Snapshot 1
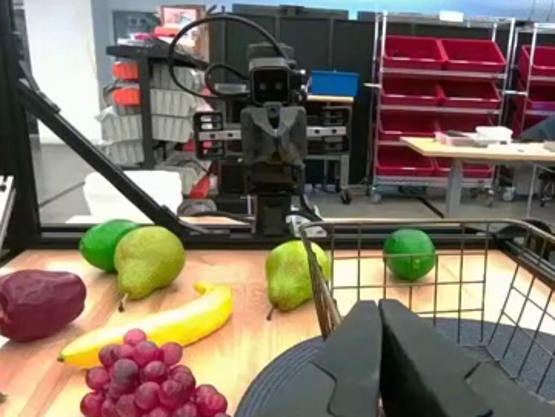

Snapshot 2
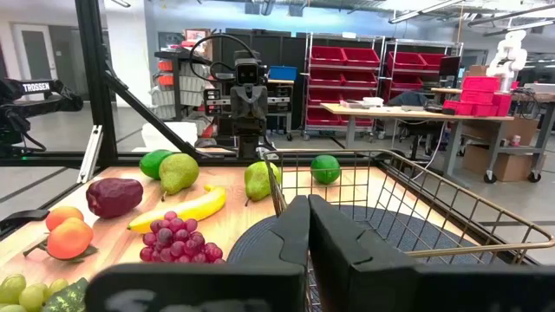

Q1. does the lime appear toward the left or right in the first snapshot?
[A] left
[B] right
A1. A

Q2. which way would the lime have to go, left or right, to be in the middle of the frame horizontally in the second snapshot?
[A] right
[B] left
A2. A

